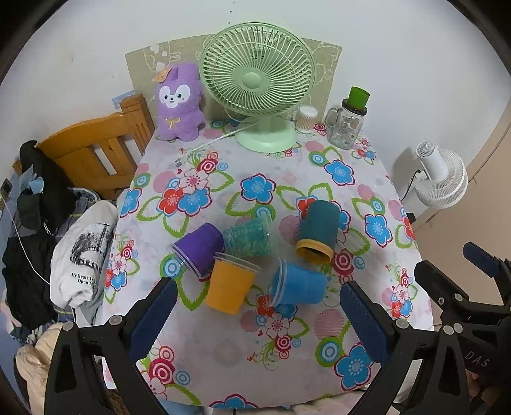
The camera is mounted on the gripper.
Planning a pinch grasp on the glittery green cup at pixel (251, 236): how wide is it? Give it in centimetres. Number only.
7.3
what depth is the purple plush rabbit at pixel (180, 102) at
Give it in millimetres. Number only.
408
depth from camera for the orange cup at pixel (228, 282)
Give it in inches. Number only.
10.5
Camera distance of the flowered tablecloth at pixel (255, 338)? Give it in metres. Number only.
0.279
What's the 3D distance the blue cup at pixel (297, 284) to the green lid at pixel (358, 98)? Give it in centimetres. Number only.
46.2
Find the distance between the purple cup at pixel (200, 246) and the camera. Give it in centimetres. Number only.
29.3
